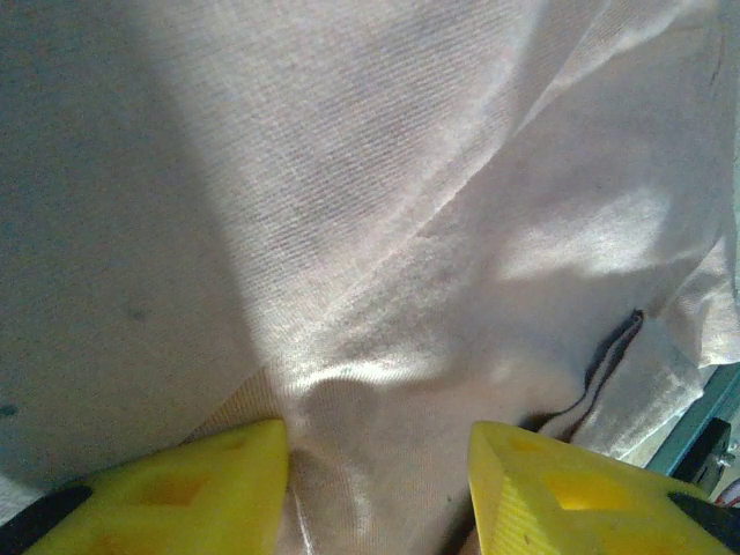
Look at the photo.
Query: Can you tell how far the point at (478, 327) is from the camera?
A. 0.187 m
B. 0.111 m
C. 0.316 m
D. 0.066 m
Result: B
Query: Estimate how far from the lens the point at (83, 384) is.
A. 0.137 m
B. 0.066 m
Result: B
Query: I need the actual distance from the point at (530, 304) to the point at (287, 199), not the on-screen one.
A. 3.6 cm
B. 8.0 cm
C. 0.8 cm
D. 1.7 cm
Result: B
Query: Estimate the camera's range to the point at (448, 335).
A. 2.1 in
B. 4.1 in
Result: B
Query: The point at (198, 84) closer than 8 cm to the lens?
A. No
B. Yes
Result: B
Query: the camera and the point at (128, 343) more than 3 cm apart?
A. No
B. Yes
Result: B
